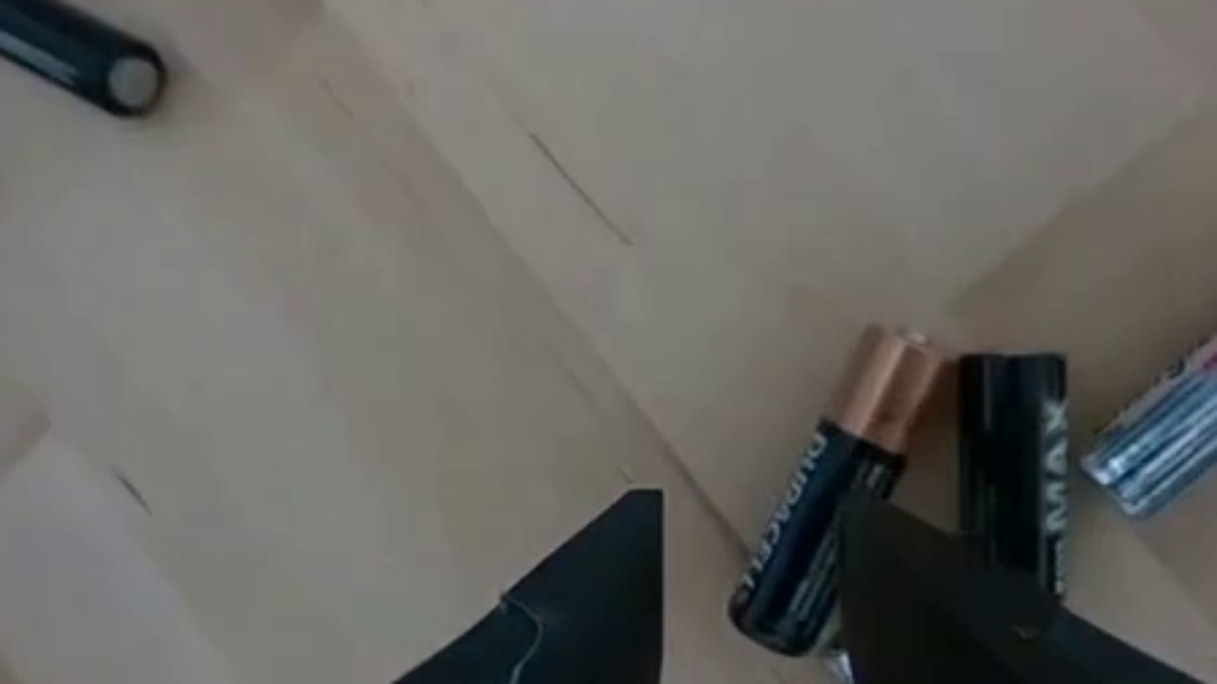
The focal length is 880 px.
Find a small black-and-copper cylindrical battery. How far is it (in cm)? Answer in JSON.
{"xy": [853, 458], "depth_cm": 12.1}
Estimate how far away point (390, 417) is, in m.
0.149
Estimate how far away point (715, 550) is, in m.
0.137
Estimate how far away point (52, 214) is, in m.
0.162
